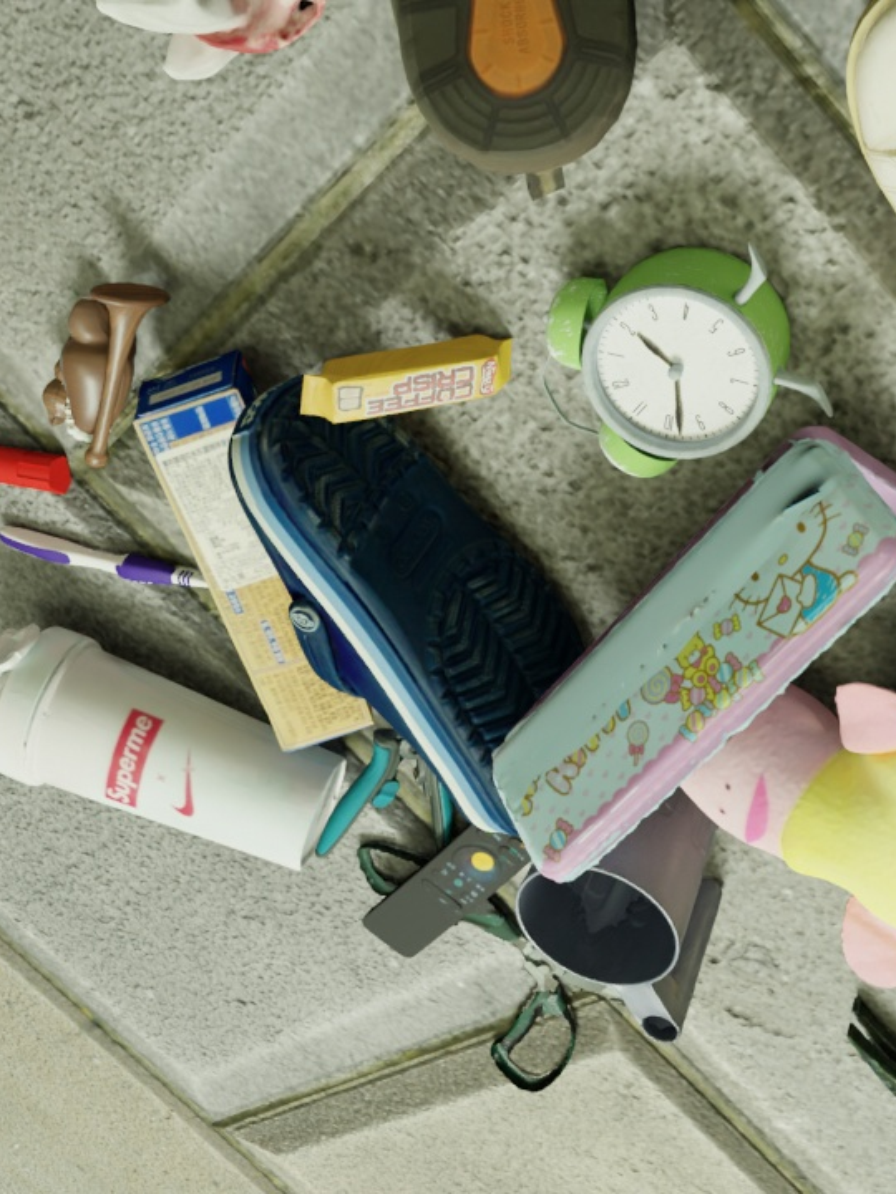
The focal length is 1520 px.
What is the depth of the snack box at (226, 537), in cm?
78.2
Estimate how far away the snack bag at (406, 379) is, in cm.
67.9
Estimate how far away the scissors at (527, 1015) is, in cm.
95.5
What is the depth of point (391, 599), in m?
0.699
